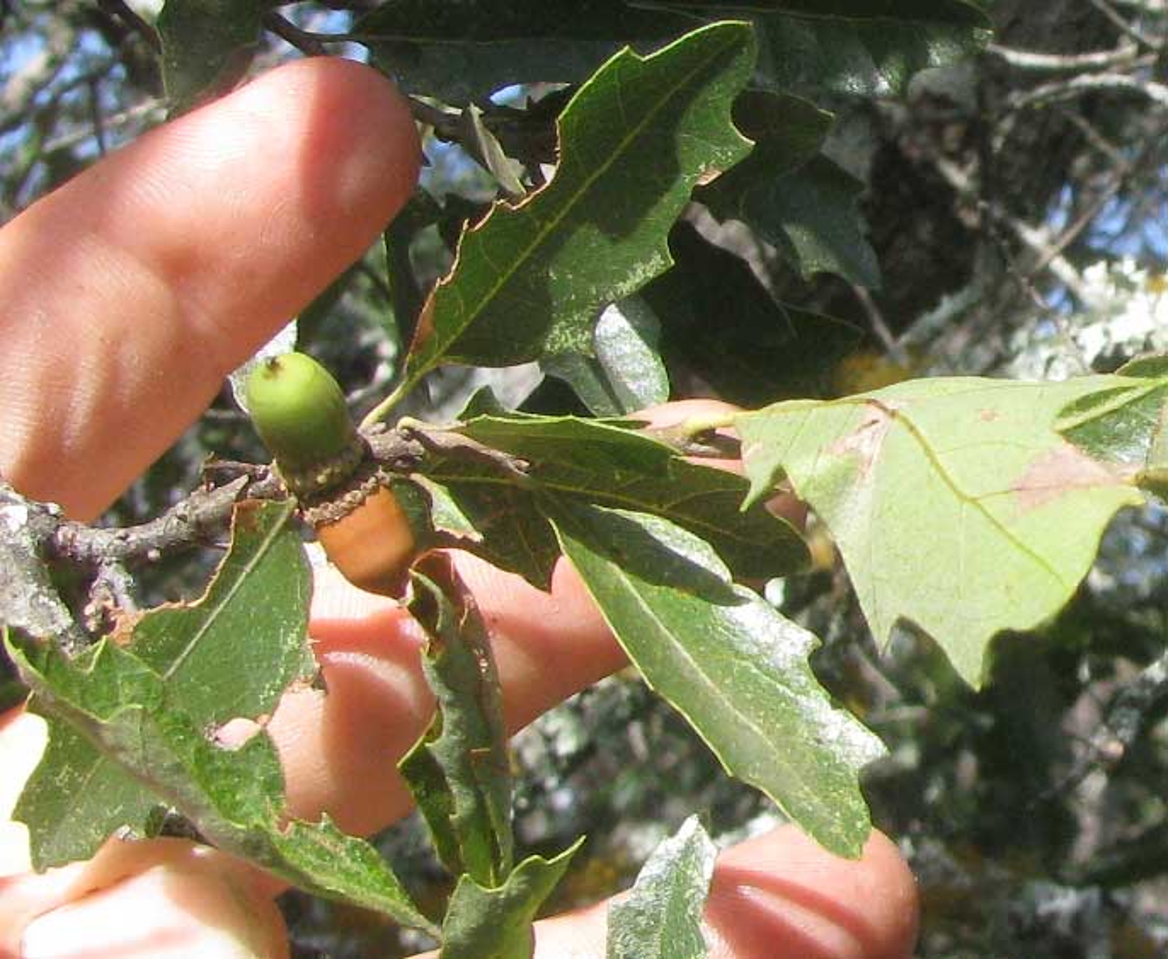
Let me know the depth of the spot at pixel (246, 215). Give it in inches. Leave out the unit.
12.2

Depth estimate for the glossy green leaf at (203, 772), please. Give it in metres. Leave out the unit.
0.219

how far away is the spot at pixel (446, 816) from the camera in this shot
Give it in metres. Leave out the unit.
0.230

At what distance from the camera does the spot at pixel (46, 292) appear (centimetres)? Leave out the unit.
31.5

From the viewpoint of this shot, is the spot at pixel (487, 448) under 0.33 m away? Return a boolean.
true

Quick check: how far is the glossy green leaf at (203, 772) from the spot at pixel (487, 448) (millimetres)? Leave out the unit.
49

